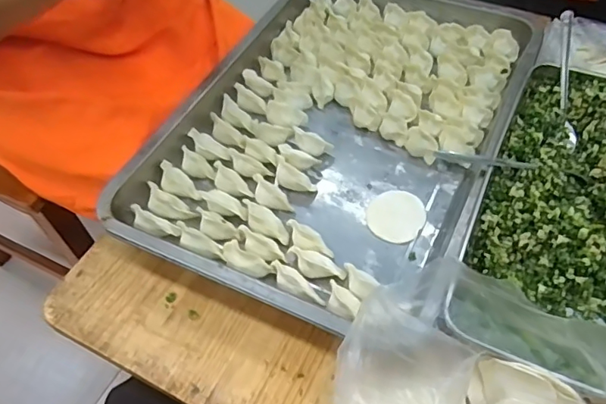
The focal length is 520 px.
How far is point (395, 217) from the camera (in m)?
0.525
